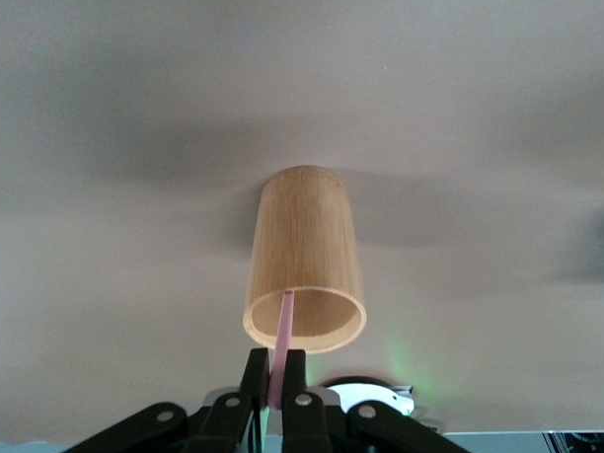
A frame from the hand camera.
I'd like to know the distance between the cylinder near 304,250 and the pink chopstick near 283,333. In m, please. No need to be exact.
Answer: 0.08
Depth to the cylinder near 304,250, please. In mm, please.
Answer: 263
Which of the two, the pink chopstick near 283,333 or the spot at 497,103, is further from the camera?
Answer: spot at 497,103
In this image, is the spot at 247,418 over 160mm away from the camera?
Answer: No
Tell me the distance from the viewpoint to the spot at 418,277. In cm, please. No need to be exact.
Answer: 41
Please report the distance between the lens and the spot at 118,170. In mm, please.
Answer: 321
